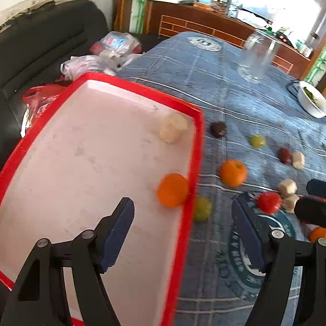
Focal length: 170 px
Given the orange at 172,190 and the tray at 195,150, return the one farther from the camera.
the tray
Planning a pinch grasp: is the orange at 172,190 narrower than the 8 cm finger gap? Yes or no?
yes
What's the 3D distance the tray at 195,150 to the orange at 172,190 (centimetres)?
7.0 cm
